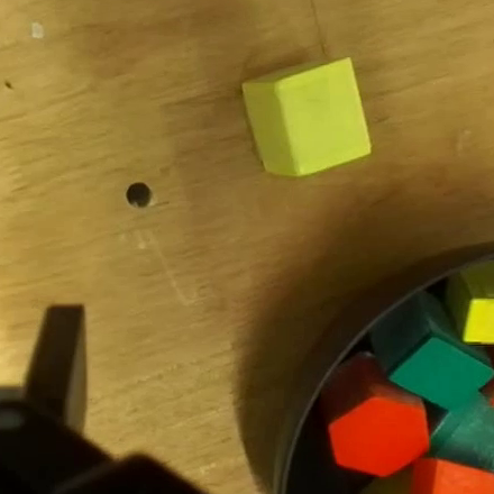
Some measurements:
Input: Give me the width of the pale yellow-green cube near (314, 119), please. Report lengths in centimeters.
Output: 4.0
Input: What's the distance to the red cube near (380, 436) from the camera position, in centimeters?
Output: 29.5
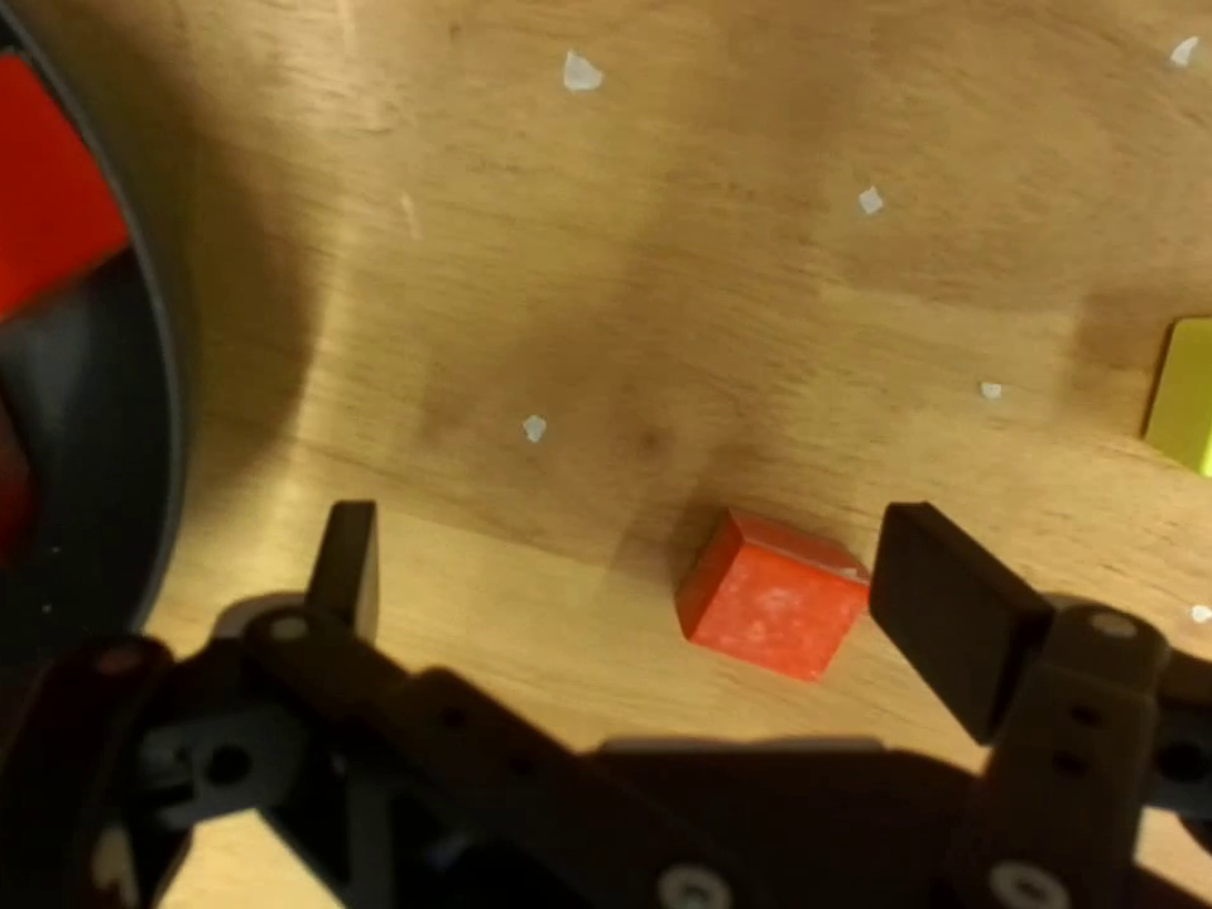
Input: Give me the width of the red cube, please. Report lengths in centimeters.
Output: 3.5
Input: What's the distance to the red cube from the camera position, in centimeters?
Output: 19.8
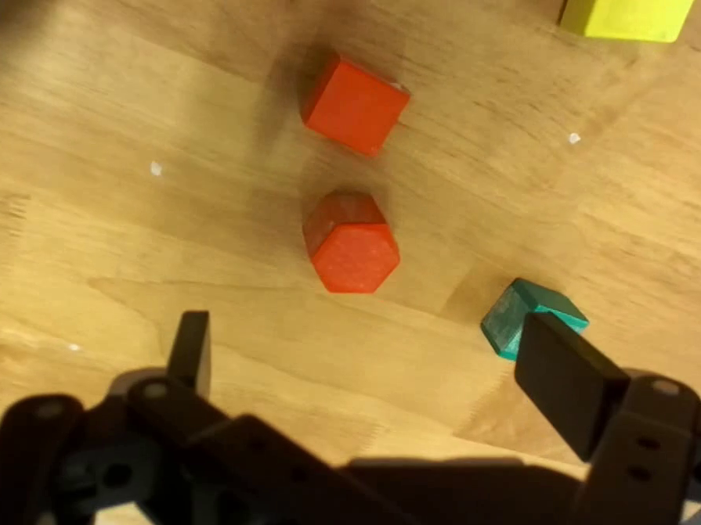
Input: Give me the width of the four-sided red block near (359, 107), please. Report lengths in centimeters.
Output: 3.4
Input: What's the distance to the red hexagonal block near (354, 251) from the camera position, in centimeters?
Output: 23.7
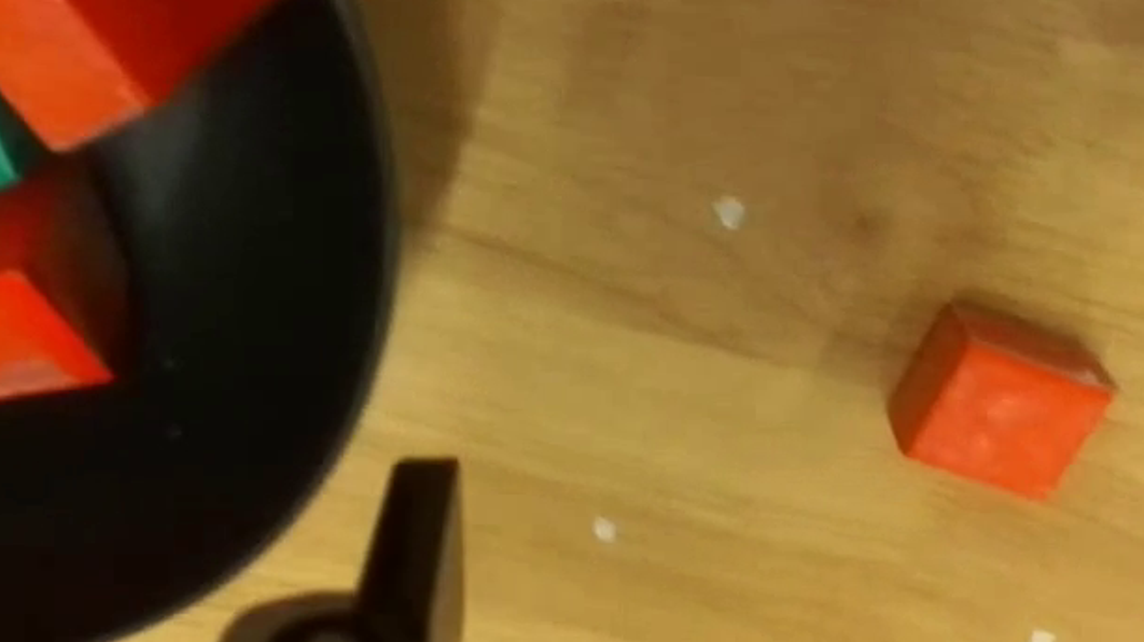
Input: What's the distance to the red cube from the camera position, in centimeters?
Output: 25.8
